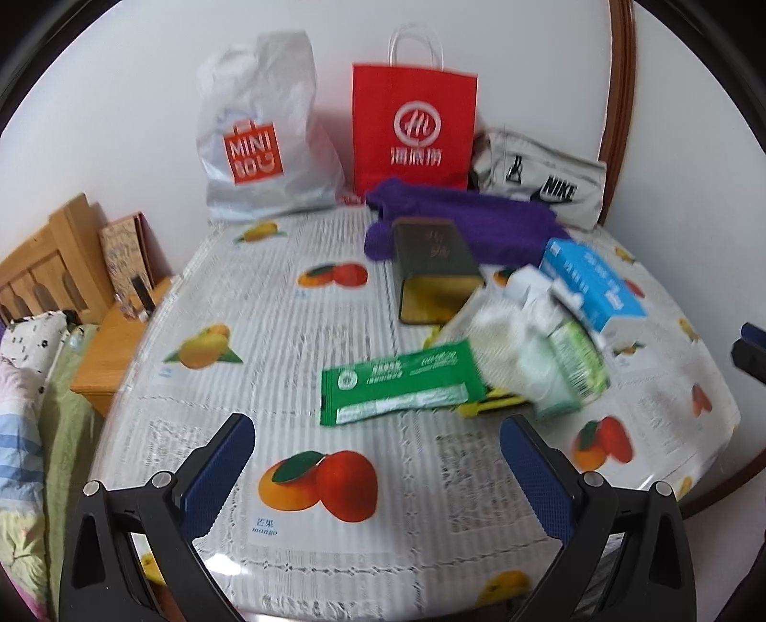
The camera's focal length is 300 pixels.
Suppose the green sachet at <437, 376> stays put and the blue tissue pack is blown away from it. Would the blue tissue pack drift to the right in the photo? yes
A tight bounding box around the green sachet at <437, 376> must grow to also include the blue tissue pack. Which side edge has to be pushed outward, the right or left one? right
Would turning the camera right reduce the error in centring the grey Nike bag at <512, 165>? yes
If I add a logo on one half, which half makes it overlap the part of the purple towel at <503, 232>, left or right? right
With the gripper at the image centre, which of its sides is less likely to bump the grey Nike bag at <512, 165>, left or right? left
